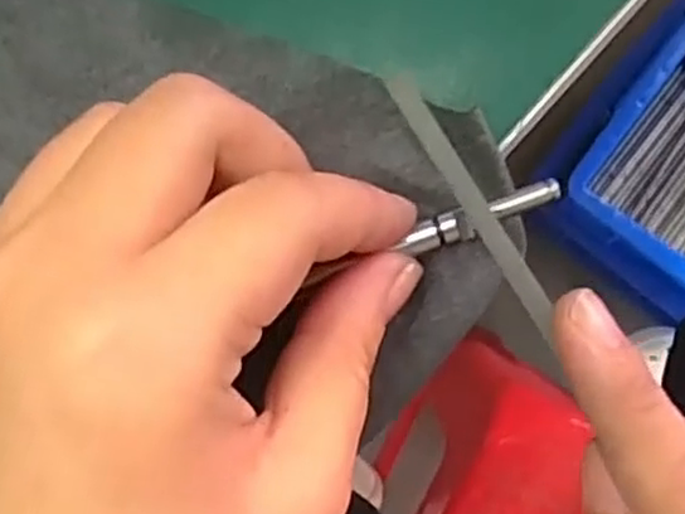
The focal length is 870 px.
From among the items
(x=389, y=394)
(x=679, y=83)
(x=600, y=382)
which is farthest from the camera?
(x=679, y=83)

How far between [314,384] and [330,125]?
6.2cm

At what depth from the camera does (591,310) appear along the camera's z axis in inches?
6.54

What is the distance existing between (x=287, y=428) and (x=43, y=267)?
52 mm

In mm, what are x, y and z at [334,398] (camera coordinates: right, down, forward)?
(-2, 26, 162)

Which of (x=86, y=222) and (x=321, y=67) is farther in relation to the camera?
(x=321, y=67)

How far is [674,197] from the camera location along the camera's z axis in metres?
0.77

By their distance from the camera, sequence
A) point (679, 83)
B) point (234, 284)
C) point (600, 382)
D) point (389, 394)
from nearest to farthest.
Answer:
point (234, 284)
point (600, 382)
point (389, 394)
point (679, 83)

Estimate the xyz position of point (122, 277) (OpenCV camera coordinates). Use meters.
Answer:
(-0.032, 0.003, 0.129)

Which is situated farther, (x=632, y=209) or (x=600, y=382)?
(x=632, y=209)

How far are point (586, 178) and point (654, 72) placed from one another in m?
0.11

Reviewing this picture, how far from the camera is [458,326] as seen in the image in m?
0.20

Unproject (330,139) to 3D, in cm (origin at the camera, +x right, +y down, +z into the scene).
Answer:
(-0.3, -2.6, 19.4)

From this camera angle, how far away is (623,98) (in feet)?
2.42

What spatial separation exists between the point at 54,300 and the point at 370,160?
0.273 ft

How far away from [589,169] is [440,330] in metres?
0.57

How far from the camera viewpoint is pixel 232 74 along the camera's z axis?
0.20m

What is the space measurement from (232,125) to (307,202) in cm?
2.0

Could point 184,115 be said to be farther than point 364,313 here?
No

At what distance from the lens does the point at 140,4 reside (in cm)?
20.1

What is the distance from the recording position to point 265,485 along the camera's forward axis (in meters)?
0.15

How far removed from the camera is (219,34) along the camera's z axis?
7.91 inches

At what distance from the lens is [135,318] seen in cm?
12.6
